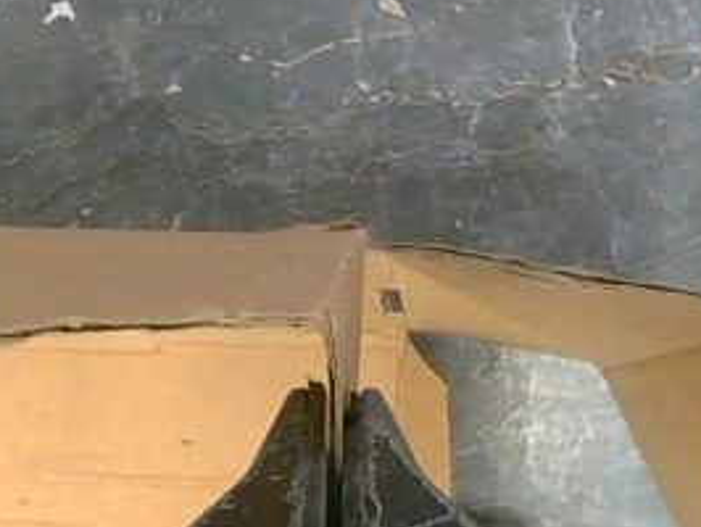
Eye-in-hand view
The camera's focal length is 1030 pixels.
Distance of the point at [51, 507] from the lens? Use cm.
36.3 cm
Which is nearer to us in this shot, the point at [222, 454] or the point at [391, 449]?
the point at [391, 449]
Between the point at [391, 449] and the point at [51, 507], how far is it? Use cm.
27.9 cm
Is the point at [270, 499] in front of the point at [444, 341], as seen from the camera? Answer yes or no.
yes
